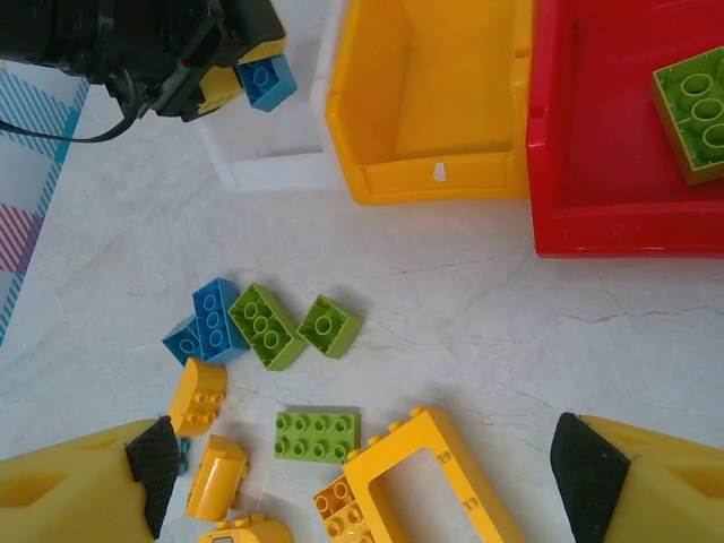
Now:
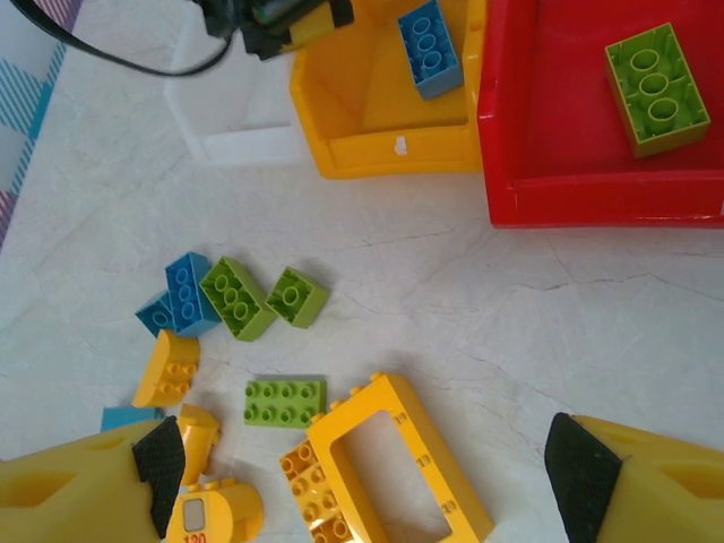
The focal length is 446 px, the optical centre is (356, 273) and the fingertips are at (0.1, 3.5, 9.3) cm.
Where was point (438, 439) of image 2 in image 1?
[481, 478]
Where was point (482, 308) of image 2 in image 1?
[525, 339]
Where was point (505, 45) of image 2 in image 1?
[553, 71]
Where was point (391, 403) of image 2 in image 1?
[434, 440]
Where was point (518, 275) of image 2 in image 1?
[564, 306]
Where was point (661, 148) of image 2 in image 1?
[716, 176]
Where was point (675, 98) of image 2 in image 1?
out of view
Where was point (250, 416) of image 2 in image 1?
[281, 450]
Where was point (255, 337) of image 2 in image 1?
[285, 367]
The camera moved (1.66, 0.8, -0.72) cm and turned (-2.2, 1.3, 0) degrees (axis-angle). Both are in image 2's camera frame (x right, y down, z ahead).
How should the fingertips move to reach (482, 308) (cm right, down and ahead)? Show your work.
Same point in image 1: (525, 339)
Lens distortion: small
Without the rotation = (525, 339) rotated by (2.2, -1.3, 0) degrees = (513, 321)
Parallax in x = 513 - 482 = 31 px
Pixels from centre = 513 - 356 = 157 px
Depth = (focal length * move right - pixels from centre * move ahead) / parallax = (446 * 1.66 - 157 * (-0.72)) / 31 = (740.36 - (-113.04)) / 31 = 853.4 / 31 = 27.5 cm
Right of the camera = (x - centre x) * depth / focal length = (482 - 356) * 27.5 / 446 = 7.8 cm
Down from the camera = (y - centre y) * depth / focal length = (308 - 273) * 27.5 / 446 = 2.2 cm
Offset = (right, down, depth) - fingertips = (7.8, 2.2, 27.5) - (0.1, 3.5, 9.3) = (7.7, -1.3, 18.2) cm
Between the fingers? no
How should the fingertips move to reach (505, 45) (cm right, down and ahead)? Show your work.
Same point in image 1: (553, 71)
Lens distortion: small
Without the rotation = (553, 71) rotated by (2.2, -1.3, 0) degrees = (544, 52)
Parallax in x = 544 - 505 = 39 px
Pixels from centre = 544 - 356 = 188 px
Depth = (focal length * move right - pixels from centre * move ahead) / parallax = (446 * 1.66 - 188 * (-0.72)) / 39 = (740.36 - (-135.36)) / 39 = 875.72 / 39 = 22.5 cm
Right of the camera = (x - centre x) * depth / focal length = (505 - 356) * 22.5 / 446 = 7.5 cm
Down from the camera = (y - centre y) * depth / focal length = (45 - 273) * 22.5 / 446 = -11.5 cm
Offset = (right, down, depth) - fingertips = (7.5, -11.5, 22.5) - (0.1, 3.5, 9.3) = (7.4, -15.0, 13.2) cm
Between the fingers? no
